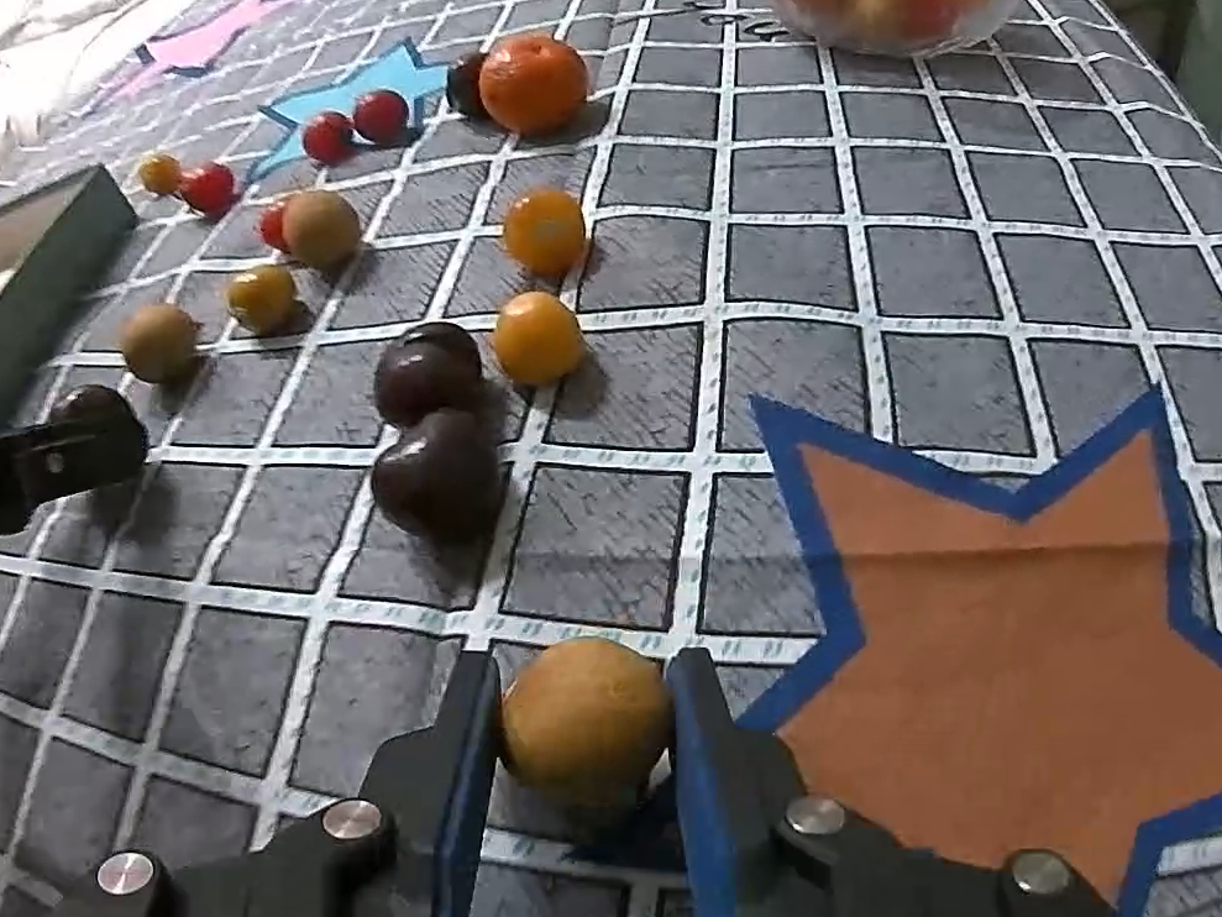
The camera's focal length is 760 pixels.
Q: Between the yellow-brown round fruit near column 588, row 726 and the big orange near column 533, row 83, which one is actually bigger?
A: big orange
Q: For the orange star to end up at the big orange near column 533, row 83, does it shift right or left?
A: left
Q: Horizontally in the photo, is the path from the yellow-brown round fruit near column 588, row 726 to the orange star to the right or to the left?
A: right
